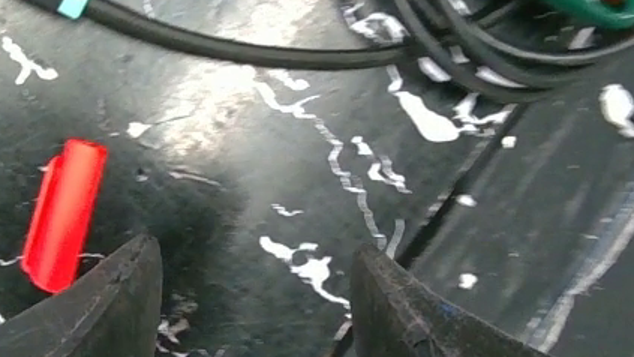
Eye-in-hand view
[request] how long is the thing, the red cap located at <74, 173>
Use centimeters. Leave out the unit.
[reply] 4.1
